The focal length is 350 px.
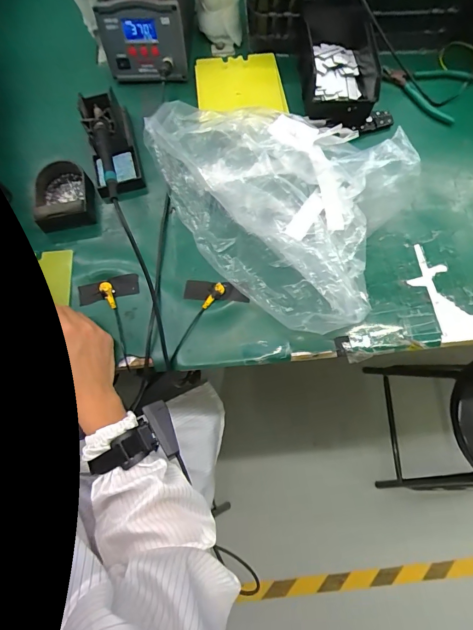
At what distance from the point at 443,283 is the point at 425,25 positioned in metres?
0.433

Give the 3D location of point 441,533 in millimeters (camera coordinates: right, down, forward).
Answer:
(633, 675, 1085)

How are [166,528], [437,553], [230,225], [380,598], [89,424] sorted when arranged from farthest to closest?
[380,598] → [437,553] → [230,225] → [89,424] → [166,528]

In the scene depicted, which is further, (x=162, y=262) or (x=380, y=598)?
(x=380, y=598)

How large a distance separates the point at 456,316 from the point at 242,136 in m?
0.366

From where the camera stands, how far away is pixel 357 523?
1.094 meters

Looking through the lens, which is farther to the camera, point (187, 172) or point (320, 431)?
point (320, 431)

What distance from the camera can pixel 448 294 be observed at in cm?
48.2

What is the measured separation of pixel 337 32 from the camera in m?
0.575

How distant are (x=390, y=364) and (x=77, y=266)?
3.268 ft

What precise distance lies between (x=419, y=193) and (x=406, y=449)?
37.88 inches

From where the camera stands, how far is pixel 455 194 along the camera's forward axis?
0.530 metres

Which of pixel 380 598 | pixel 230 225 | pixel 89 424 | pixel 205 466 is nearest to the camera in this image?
pixel 89 424

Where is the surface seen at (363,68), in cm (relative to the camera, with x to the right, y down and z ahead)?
(21.1, -41.1, 58.4)

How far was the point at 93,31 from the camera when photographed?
2.126 ft

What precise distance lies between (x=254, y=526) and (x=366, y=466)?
16.01 inches

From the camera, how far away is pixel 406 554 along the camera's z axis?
1.079m

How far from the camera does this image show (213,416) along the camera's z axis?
2.106ft

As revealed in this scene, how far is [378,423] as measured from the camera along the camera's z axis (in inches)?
45.03

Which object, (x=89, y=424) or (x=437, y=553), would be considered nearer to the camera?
(x=89, y=424)

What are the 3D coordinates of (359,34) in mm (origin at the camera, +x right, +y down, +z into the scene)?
(199, -456, 571)

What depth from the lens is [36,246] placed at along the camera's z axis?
522 millimetres

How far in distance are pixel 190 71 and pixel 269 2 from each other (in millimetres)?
158
